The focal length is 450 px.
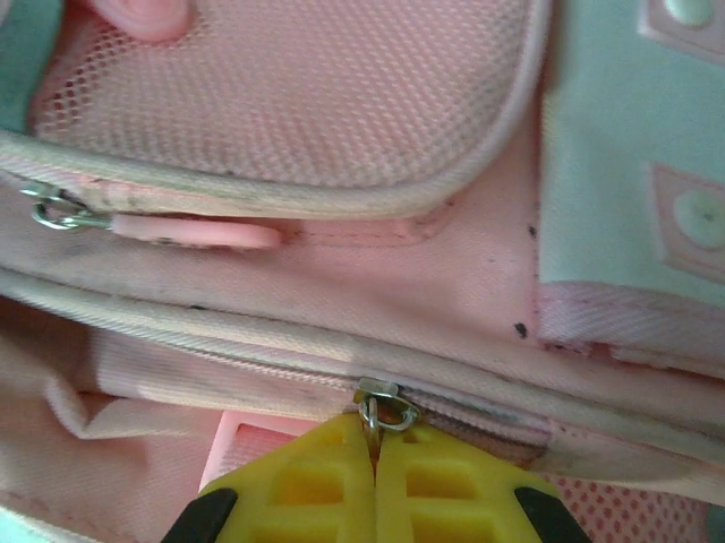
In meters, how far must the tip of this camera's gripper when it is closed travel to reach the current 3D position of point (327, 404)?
0.02

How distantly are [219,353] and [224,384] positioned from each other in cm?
1.2

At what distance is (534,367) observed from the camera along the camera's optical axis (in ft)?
0.31

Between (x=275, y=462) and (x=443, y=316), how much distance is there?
0.05m

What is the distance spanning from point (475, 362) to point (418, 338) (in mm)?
13

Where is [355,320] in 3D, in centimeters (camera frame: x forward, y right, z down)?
(10.0, -0.2, 1.0)

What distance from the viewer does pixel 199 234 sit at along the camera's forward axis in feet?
0.32

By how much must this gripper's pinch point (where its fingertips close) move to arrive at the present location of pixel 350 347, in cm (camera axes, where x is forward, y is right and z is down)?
(0.4, -0.5, -1.9)

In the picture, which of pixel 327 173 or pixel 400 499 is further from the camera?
pixel 327 173

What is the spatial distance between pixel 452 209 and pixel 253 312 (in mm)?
52

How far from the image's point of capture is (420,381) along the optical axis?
9.7 cm

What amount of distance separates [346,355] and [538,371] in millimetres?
41

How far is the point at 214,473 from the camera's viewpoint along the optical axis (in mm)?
116

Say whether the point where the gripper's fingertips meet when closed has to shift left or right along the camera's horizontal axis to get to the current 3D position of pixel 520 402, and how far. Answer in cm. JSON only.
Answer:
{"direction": "right", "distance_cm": 3.1}

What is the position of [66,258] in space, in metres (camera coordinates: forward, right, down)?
(0.099, -0.066, -0.004)

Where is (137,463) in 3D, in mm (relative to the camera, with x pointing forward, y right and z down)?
(116, -59, 49)

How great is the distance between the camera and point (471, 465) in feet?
0.23

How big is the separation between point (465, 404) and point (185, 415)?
2.80 inches

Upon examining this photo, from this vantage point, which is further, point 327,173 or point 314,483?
point 327,173

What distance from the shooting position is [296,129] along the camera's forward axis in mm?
98

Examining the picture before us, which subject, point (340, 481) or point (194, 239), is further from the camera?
point (194, 239)

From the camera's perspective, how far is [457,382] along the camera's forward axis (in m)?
0.10

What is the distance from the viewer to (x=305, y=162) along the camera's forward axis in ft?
0.32

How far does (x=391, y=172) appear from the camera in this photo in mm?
95

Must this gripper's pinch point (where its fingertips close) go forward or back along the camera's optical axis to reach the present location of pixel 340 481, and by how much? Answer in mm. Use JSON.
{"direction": "back", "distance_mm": 25}
